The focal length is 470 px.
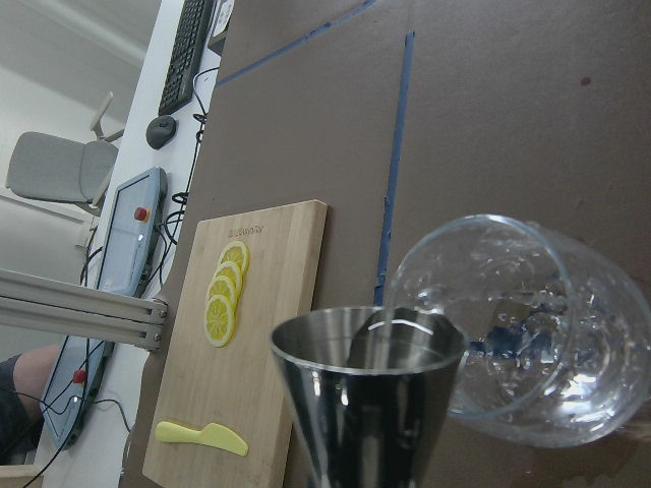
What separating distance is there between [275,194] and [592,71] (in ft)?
1.162

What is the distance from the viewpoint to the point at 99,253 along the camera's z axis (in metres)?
1.187

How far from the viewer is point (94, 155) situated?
6.792 feet

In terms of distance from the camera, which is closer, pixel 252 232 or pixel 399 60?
pixel 399 60

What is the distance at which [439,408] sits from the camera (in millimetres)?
158

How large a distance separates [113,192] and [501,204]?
3.821 feet

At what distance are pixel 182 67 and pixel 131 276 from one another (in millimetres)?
531

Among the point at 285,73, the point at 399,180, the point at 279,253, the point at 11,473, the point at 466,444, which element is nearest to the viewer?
the point at 466,444

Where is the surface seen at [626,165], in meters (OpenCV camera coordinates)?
(0.197, -0.054, 0.310)

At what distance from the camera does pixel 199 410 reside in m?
0.533

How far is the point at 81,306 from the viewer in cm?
59.2

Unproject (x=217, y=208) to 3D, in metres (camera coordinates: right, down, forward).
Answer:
(-0.154, -0.054, 0.669)

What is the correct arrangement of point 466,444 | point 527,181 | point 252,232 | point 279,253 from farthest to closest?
point 252,232, point 279,253, point 527,181, point 466,444

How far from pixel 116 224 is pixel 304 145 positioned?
0.745 meters

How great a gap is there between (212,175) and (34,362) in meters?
0.933

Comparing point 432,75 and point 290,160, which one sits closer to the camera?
point 432,75

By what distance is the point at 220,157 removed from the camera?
2.315 feet

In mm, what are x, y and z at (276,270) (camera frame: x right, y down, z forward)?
(-54, 26, 509)

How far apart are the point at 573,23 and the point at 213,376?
48.2cm

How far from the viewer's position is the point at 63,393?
1056mm

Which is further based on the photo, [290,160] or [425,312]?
[290,160]

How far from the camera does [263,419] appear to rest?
0.457m

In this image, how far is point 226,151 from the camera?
698 mm
